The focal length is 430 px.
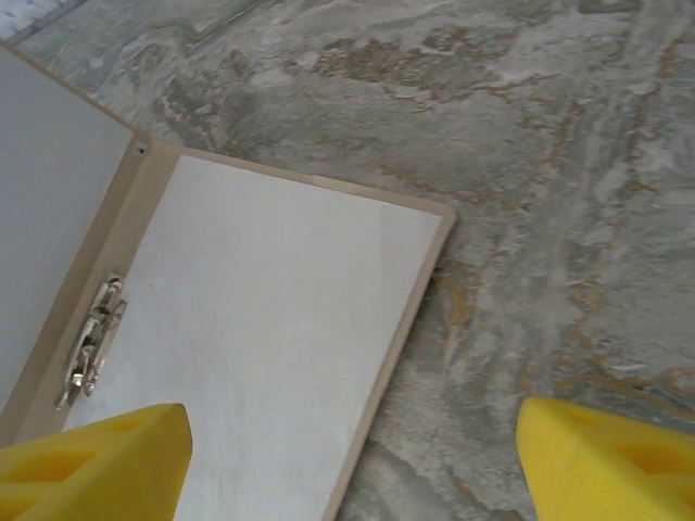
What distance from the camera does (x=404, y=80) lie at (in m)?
0.229

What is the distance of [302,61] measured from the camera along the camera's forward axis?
0.901ft

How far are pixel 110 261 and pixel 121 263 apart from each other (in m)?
0.013

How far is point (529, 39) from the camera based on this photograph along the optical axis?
0.653 feet

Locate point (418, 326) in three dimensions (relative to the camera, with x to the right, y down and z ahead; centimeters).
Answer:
(3.1, 2.9, 18.9)

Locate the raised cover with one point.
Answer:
(54,195)

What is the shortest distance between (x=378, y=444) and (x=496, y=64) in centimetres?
18.6

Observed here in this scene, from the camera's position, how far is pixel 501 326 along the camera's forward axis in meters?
0.172

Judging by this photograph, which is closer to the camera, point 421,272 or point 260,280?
point 421,272

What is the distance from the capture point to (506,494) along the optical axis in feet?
0.511

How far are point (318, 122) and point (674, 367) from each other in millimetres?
207

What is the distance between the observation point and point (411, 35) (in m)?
0.235

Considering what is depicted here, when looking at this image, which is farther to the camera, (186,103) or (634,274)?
(186,103)

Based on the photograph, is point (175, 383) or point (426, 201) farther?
point (175, 383)

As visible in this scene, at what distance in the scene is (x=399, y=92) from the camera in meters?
0.229

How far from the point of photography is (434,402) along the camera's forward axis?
177 millimetres

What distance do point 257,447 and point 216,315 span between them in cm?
8.0

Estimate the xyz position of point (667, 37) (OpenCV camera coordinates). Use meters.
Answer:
(0.128, -0.090, 0.169)
